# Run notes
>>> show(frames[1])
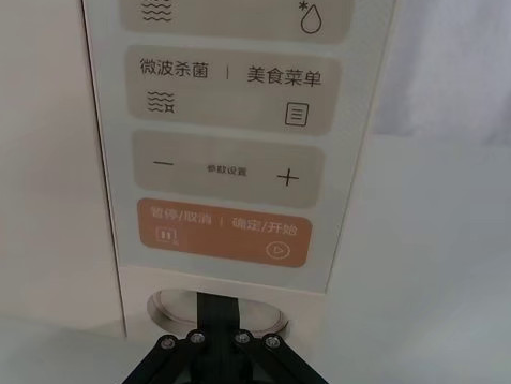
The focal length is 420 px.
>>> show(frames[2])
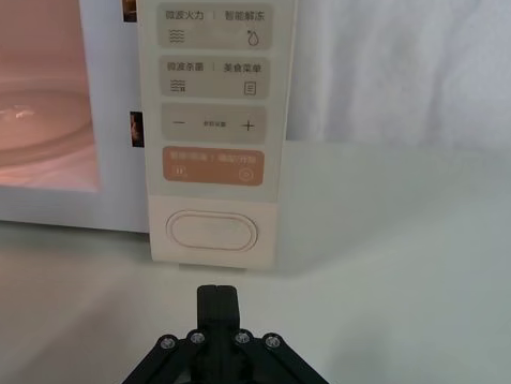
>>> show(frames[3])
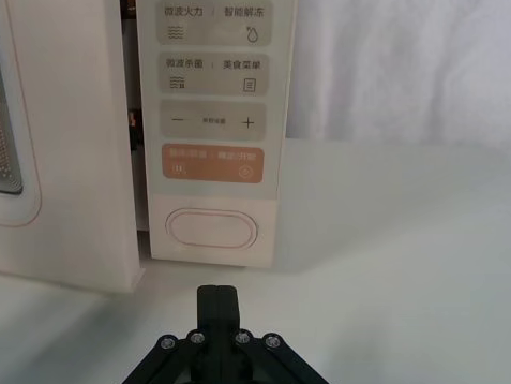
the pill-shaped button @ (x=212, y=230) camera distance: 10.4 inches.
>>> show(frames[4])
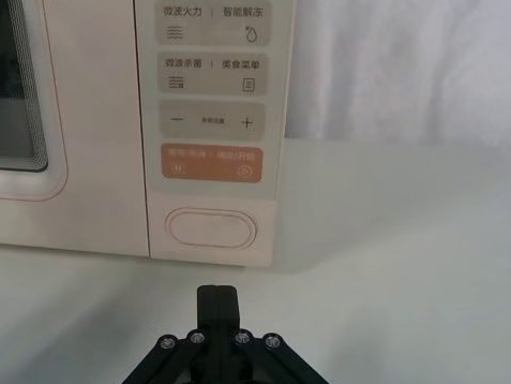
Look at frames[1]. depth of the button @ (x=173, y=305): 6.7 inches.
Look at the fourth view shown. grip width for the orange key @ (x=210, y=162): 0.9 inches.
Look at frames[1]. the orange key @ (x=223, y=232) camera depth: 5.6 inches.
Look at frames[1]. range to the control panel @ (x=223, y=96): 4.6 inches.
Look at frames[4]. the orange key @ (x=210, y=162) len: 2.3 inches.
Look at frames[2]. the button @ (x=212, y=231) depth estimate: 10.4 inches.
